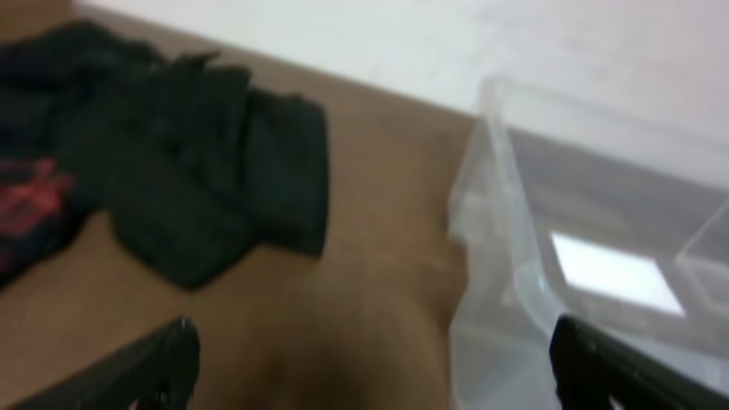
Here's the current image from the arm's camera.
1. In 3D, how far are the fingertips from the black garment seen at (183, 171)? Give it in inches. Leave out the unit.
9.6
